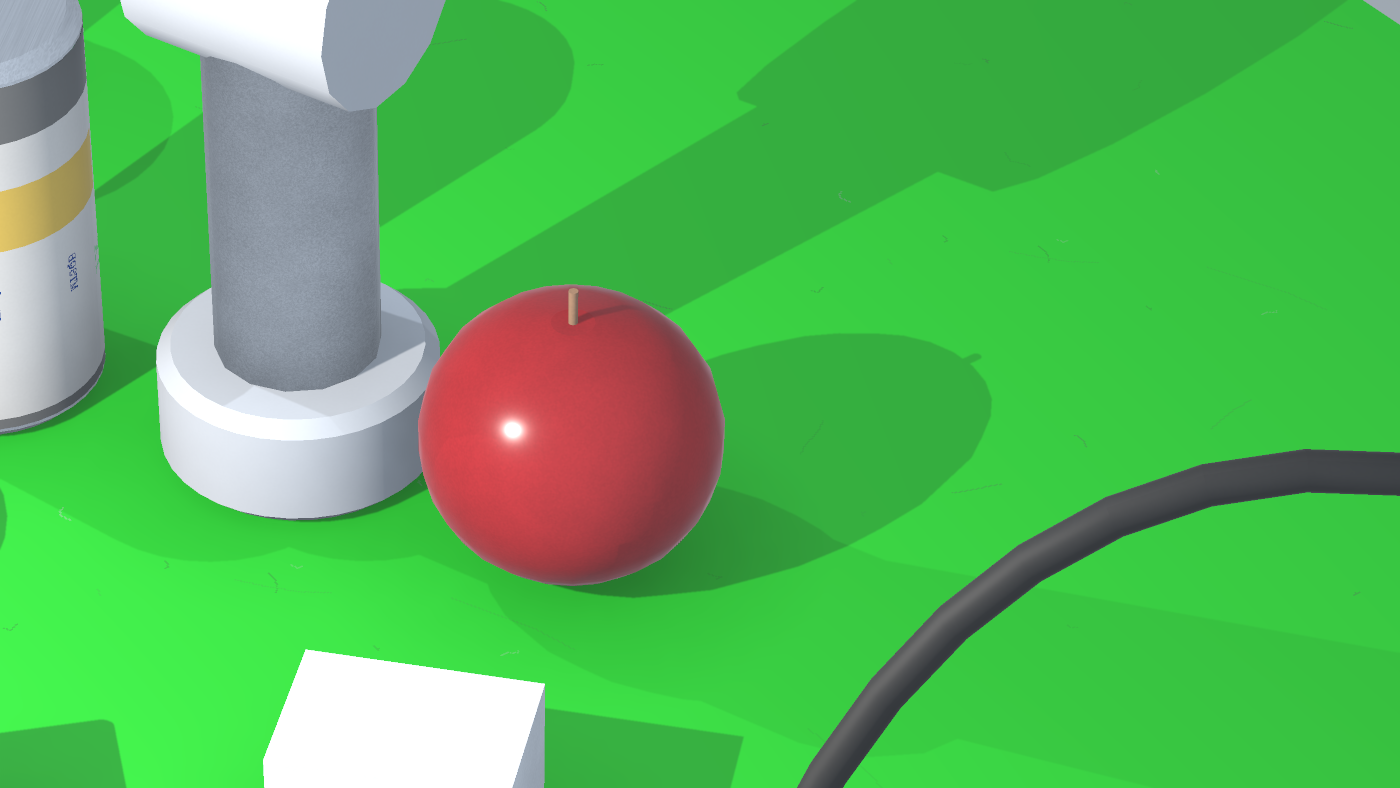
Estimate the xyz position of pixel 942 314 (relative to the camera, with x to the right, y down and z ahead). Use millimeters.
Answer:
(71, -23, 1294)

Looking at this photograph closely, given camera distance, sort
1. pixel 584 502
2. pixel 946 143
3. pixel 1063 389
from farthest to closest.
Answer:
pixel 946 143 > pixel 1063 389 > pixel 584 502

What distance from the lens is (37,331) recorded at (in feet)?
3.994

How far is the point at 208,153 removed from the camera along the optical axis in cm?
117.1

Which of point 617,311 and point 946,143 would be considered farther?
point 946,143

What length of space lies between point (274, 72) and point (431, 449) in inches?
4.35

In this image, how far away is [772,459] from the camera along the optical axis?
1.239 meters

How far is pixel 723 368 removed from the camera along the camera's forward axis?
127.1 centimetres

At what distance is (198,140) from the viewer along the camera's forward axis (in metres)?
1.353

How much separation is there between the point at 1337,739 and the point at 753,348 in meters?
0.220

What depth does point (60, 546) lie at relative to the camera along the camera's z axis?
1.201 m

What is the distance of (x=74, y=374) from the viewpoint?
1237mm

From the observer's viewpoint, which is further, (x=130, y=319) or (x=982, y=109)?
(x=982, y=109)

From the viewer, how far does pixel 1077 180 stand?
134.9 centimetres

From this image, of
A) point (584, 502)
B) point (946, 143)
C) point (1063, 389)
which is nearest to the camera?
point (584, 502)

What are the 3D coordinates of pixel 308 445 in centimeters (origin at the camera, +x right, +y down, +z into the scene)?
(-10.5, 1.4, 119.1)

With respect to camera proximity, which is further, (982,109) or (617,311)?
(982,109)

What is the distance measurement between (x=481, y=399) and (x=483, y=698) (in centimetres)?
9.4

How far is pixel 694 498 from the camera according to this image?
1168 mm

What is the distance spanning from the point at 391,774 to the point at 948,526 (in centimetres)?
21.1

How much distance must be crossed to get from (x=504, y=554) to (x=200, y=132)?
24.8cm

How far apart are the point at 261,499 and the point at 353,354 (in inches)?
1.83

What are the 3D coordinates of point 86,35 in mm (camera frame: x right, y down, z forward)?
(-192, -112, 1396)
